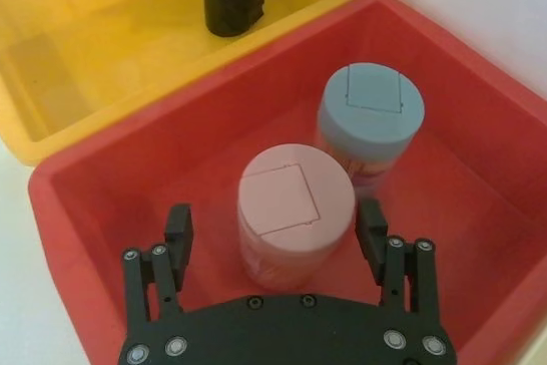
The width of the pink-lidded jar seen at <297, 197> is 4.7 cm.
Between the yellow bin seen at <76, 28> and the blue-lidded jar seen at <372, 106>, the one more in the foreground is the blue-lidded jar.
